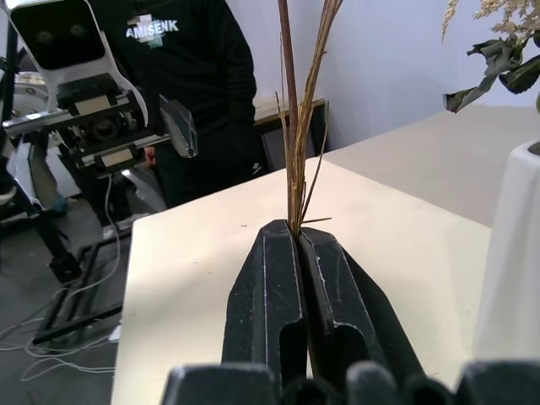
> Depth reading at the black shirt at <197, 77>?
91.8 cm
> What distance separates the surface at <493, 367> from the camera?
4.5 cm
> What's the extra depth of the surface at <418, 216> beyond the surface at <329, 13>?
32.5 cm
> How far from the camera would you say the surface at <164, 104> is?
21.9 cm
